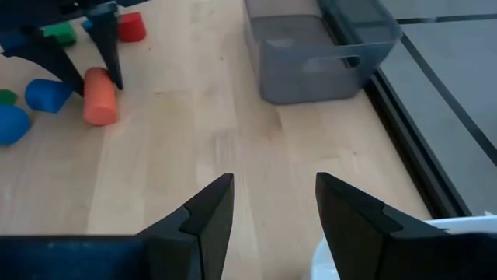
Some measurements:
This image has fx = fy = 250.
which closer to fingertip, the grey plastic bin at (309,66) or the green block at (60,30) Answer: The grey plastic bin
